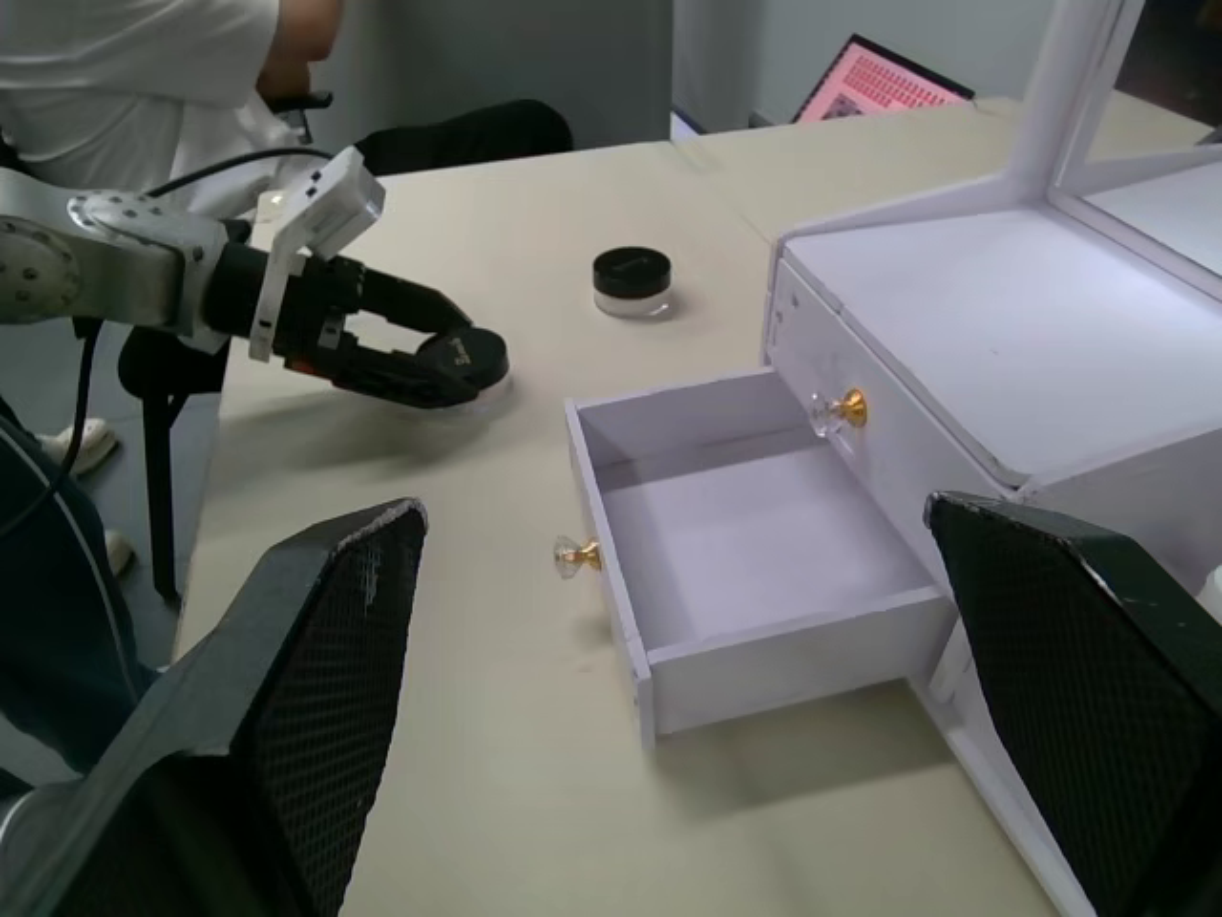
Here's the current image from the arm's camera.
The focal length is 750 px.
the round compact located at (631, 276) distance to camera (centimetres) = 51
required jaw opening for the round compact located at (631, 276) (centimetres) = 5
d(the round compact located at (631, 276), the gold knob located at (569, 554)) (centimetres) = 26
